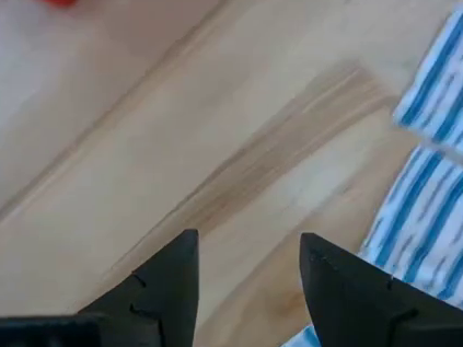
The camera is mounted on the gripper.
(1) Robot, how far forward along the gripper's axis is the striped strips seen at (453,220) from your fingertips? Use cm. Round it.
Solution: 4
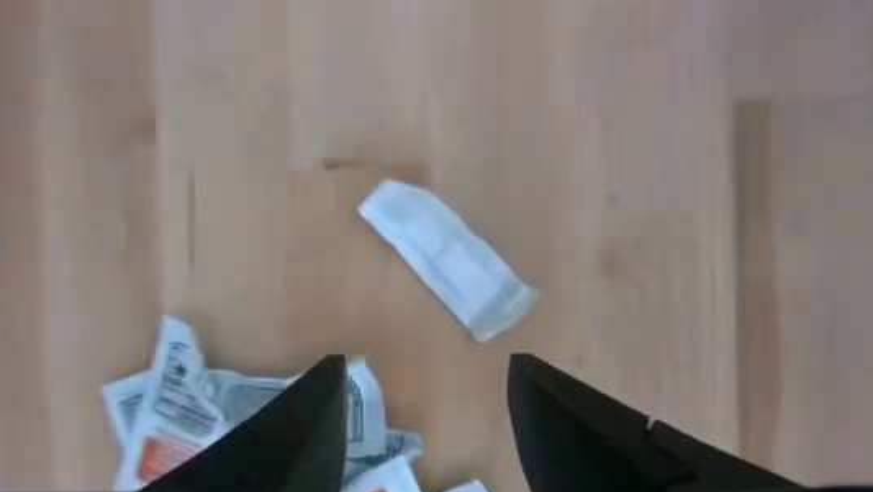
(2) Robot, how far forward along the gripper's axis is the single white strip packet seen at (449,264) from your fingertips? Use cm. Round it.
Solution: 6
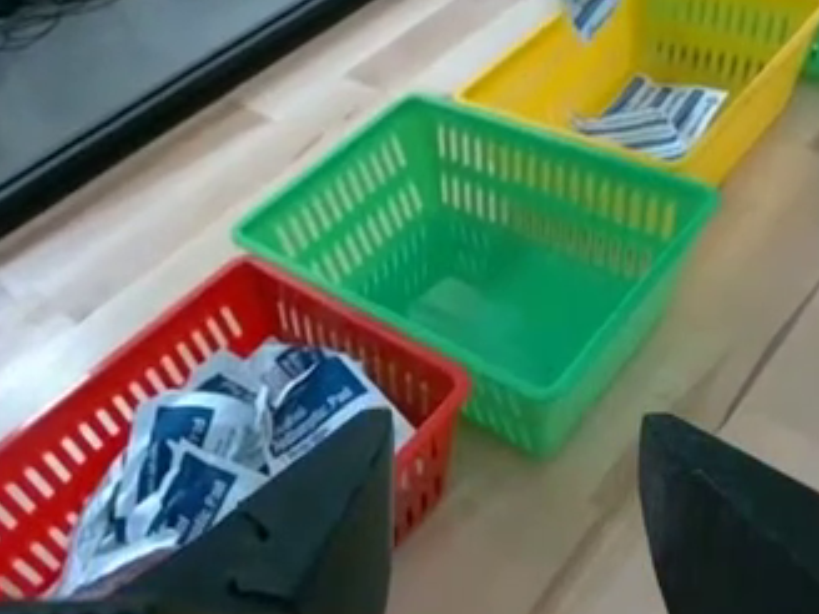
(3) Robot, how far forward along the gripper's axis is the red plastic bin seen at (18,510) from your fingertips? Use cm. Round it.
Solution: 13
